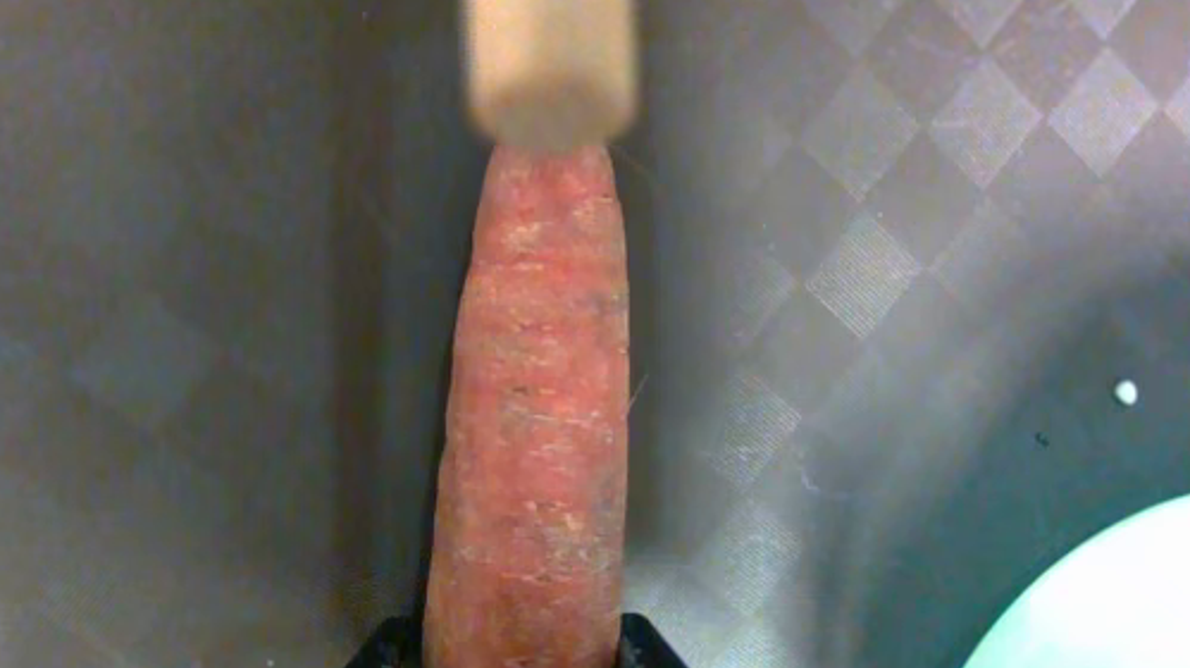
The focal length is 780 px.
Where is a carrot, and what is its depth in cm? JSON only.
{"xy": [525, 583], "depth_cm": 7.8}
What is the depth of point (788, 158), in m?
0.094
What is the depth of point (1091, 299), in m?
0.104
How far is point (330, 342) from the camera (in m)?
0.089
